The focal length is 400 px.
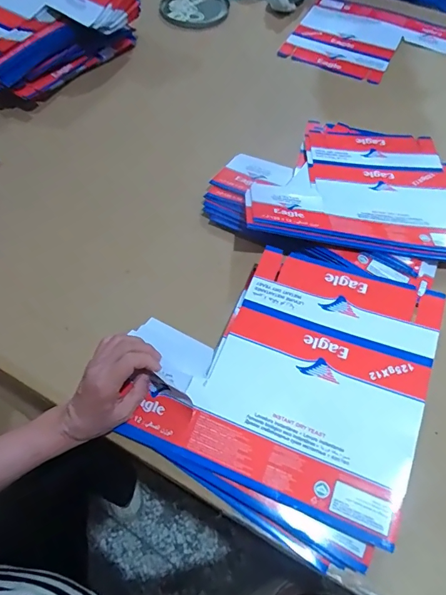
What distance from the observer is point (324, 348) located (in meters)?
0.50

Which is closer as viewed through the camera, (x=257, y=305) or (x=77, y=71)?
(x=257, y=305)

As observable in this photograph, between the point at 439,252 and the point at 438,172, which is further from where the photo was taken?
the point at 438,172

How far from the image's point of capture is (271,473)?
44.0 cm

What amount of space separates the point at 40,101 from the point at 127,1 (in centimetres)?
27.0

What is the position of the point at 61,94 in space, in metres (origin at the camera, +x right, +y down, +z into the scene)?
(-0.315, -0.398, 0.776)

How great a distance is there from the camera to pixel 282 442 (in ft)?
1.50

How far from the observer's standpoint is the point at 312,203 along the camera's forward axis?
2.074 feet

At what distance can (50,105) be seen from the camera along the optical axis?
756 millimetres

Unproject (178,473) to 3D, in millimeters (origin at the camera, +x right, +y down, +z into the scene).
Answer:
(-52, 207, 483)

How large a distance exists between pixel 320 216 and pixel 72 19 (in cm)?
60.9

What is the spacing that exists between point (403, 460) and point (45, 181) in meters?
0.65

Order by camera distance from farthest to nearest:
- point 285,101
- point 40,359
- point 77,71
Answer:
point 285,101, point 77,71, point 40,359

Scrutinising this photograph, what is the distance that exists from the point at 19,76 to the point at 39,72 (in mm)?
38

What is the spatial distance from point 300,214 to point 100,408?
384 mm

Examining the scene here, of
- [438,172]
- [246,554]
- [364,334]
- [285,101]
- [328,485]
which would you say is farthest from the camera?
[246,554]

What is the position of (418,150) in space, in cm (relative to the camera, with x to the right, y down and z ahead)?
(36.2, -27.2, 73.5)

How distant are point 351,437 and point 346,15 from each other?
3.221ft

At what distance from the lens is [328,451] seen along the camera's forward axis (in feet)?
1.46

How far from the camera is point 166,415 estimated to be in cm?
47.6

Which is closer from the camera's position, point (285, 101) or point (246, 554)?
point (285, 101)

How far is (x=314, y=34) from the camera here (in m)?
0.91

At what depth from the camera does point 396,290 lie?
0.52 m
